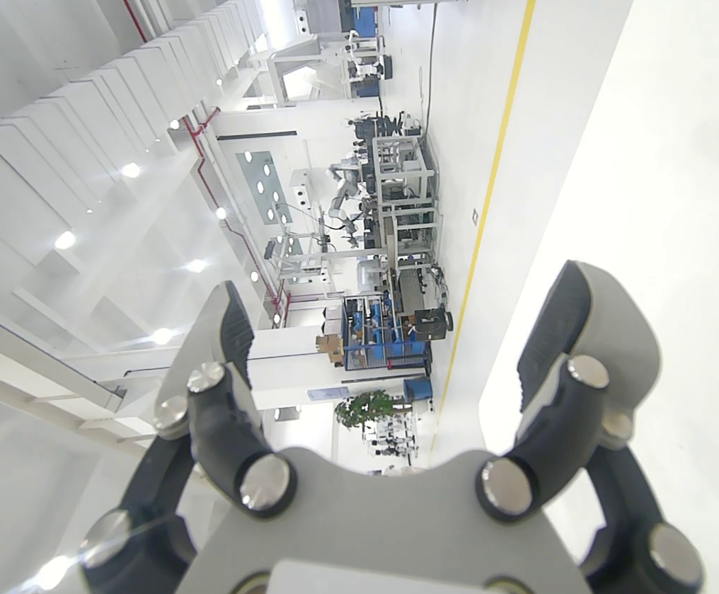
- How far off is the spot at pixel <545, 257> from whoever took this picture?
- Around 40.3 cm
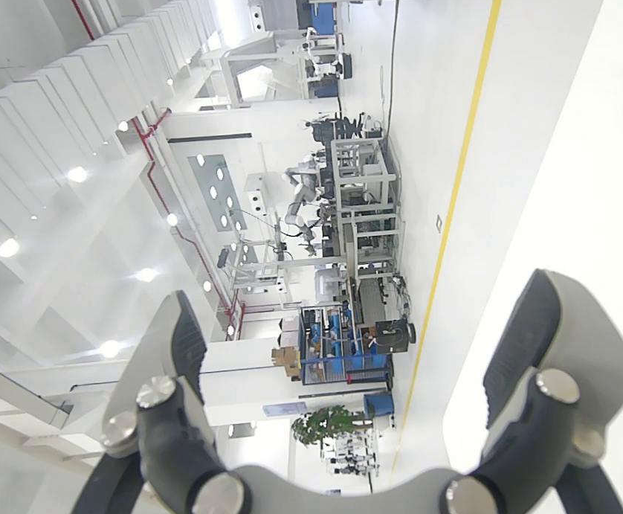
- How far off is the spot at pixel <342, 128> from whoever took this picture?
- Around 498.7 cm
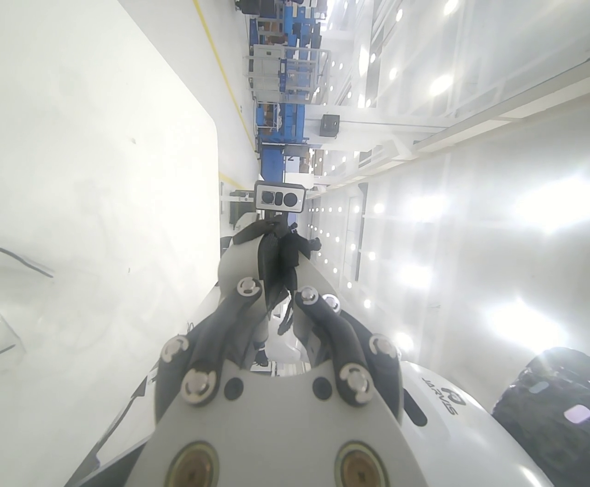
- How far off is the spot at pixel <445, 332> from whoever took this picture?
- Around 396.4 cm
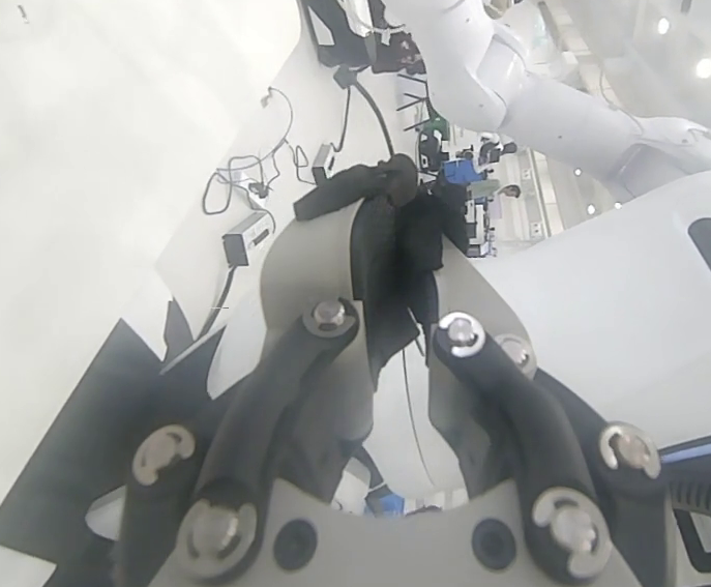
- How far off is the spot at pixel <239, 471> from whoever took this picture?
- Around 7.2 cm
